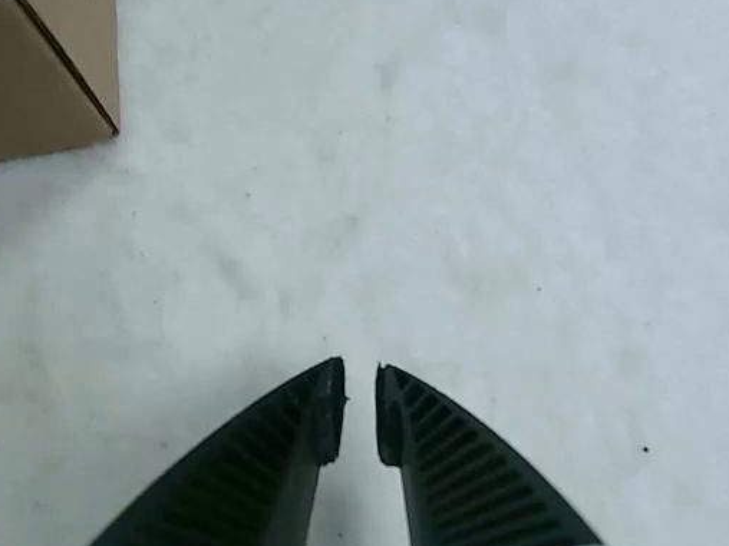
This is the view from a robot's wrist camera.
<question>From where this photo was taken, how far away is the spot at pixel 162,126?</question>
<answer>19 cm.</answer>
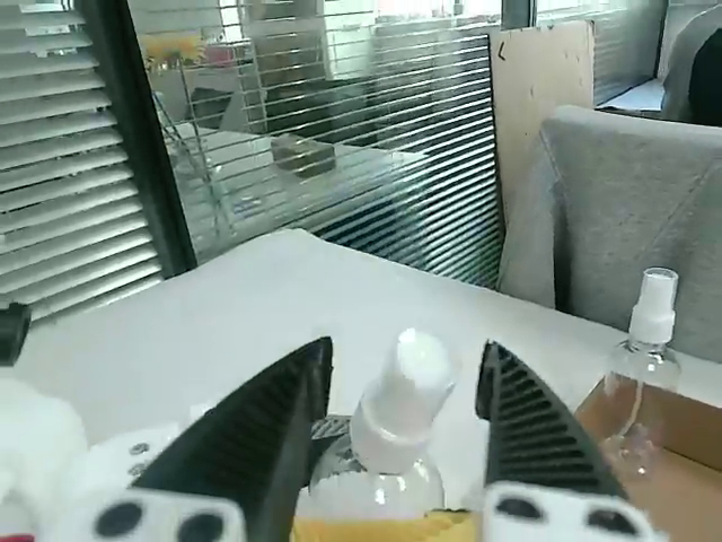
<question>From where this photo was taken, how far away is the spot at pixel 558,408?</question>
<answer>10 cm.</answer>
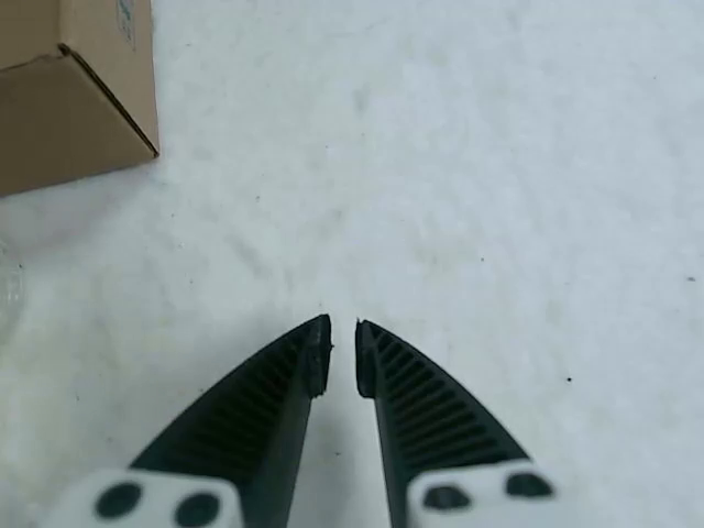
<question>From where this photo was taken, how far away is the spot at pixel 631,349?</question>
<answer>15 cm.</answer>
